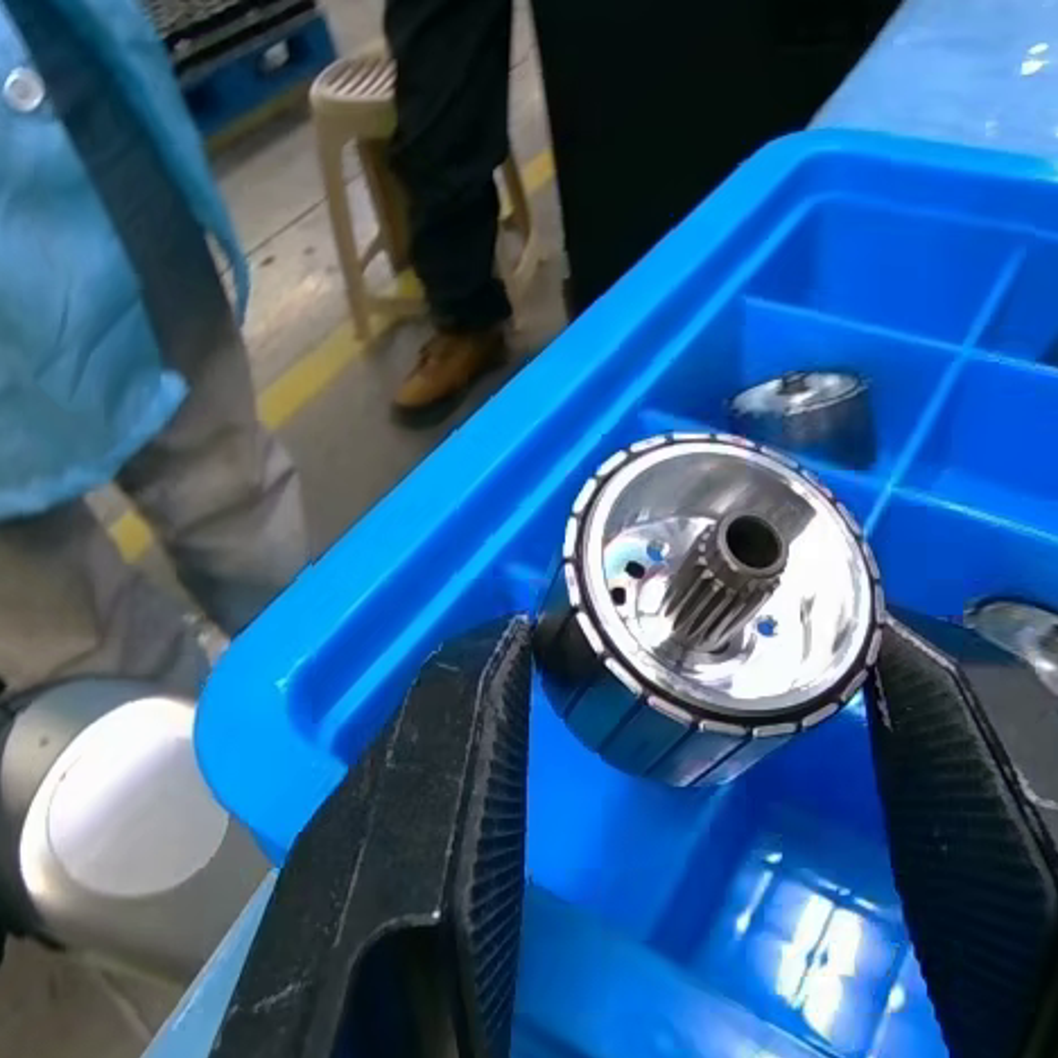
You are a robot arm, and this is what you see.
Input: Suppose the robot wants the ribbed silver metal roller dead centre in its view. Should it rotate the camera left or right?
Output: Right.
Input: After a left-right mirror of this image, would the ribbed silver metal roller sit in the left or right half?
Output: Left.
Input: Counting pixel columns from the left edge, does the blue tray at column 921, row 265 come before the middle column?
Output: No.
